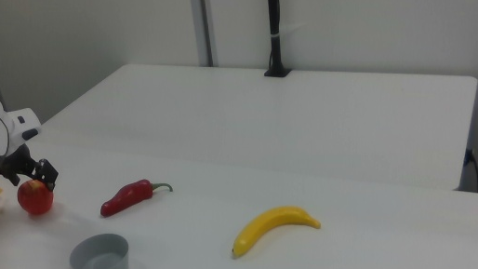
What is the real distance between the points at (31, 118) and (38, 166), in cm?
11.1
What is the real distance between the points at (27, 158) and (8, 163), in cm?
4.4
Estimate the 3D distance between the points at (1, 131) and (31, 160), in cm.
18.3
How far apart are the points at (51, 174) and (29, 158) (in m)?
0.07
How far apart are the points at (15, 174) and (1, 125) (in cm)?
28.0
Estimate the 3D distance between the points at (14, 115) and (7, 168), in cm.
11.6
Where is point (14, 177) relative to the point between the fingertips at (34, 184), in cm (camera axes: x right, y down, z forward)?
-4.6, -1.7, -0.8
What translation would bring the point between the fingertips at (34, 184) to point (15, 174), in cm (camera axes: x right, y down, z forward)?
-4.4, -2.4, -0.6
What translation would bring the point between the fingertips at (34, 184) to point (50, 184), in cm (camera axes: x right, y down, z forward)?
4.7, 0.0, -3.9
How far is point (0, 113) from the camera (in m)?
1.09
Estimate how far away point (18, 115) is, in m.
1.17
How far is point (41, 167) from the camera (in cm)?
122.4
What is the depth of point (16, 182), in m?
1.33
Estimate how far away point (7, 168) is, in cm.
120.1
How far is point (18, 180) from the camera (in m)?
1.34
